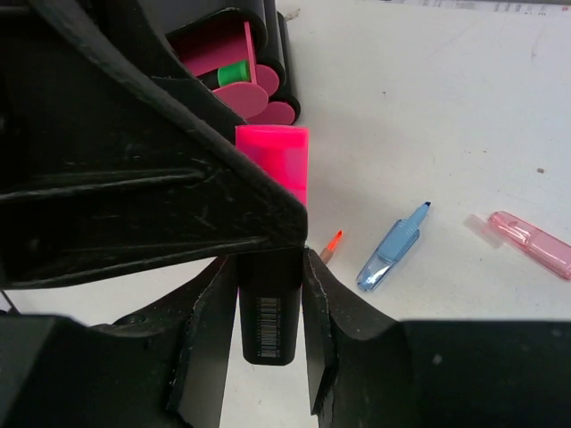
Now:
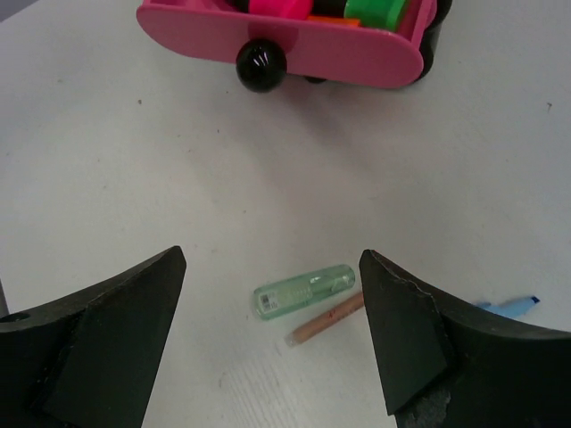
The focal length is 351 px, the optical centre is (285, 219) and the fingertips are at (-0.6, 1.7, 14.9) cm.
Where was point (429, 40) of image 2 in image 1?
[290, 92]
